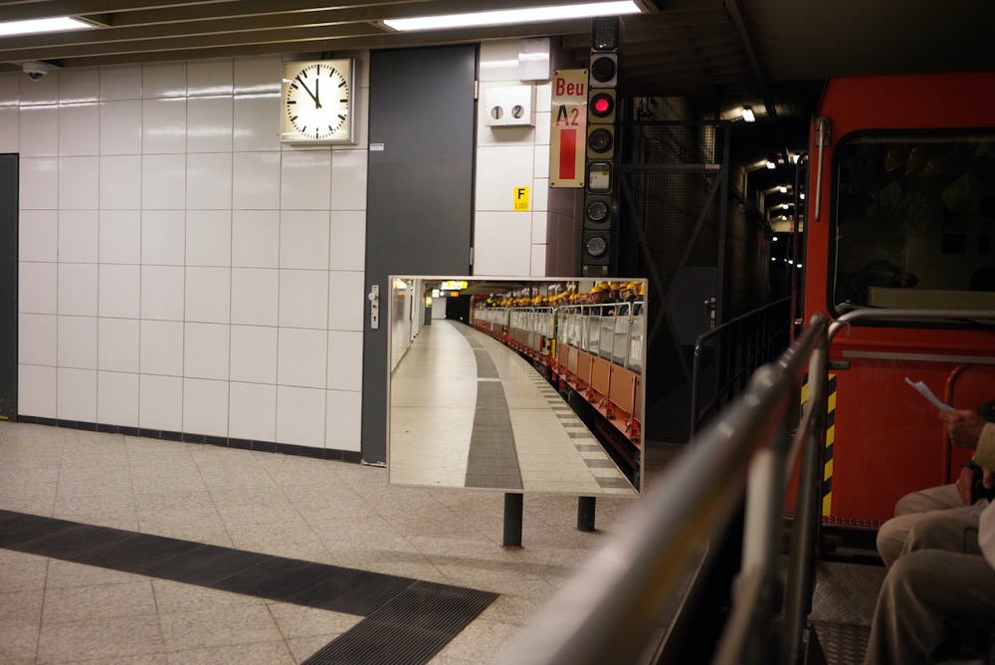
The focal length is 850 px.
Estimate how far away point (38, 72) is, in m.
7.63
